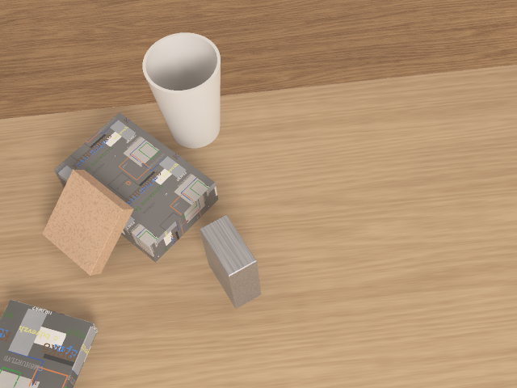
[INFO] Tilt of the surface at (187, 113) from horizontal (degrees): 84°
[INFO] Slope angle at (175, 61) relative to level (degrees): 84°
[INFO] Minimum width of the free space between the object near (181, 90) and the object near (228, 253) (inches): 5in
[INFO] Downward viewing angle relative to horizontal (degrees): 59°
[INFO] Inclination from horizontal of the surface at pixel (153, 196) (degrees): 0°
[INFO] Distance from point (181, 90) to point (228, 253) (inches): 6in
